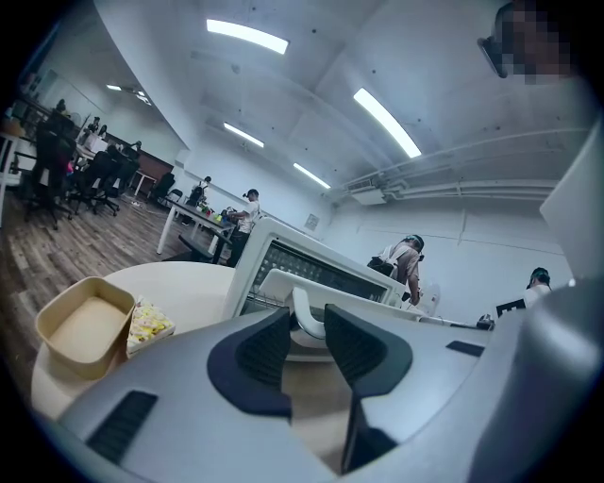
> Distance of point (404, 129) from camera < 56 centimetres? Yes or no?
No
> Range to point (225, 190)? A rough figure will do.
407 centimetres
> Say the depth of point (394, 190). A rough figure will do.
265 centimetres
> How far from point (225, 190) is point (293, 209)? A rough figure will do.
238 centimetres
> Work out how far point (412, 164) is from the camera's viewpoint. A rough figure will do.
226 centimetres
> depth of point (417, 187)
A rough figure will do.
227 centimetres
